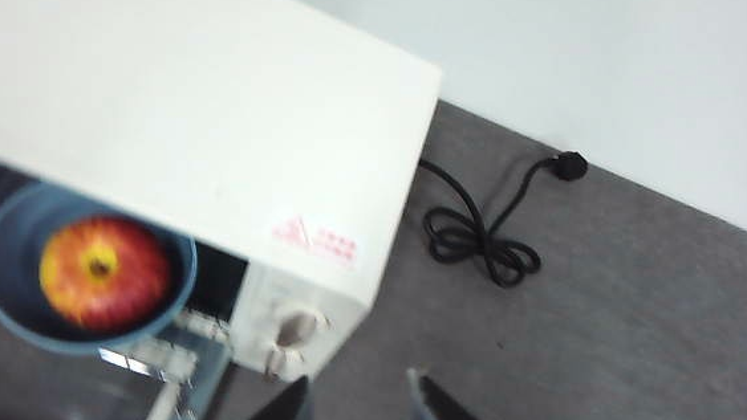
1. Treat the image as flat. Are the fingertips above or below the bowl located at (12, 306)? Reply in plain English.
The fingertips appear below the bowl located at (12, 306) in the image.
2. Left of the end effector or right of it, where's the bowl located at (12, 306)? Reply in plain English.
Going by the photo, left.
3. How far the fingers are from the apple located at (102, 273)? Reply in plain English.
roughly 27.1cm
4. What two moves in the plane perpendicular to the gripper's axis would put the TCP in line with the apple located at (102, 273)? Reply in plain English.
It's 15.5cm left and 5.5cm down.
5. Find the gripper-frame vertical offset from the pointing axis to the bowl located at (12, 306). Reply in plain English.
You'd move 7.2cm down.
